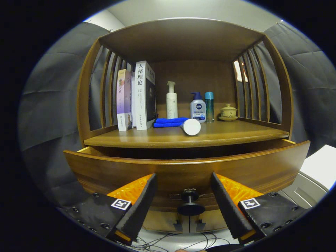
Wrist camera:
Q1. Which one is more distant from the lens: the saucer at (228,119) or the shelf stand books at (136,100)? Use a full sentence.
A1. Of the saucer at (228,119) and the shelf stand books at (136,100), the more distant from the viewpoint is the saucer.

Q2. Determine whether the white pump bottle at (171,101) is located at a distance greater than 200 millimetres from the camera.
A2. Yes

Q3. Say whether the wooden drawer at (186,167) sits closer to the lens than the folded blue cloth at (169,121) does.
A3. Yes

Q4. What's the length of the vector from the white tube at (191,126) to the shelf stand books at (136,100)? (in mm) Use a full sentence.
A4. The distance of the white tube at (191,126) from the shelf stand books at (136,100) is about 209 millimetres.

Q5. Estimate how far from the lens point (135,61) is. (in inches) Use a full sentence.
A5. Point (135,61) lies at roughly 18.6 inches from the camera.

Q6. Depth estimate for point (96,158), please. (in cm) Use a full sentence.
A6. Along the camera's viewing axis, point (96,158) is 15.0 centimetres out.

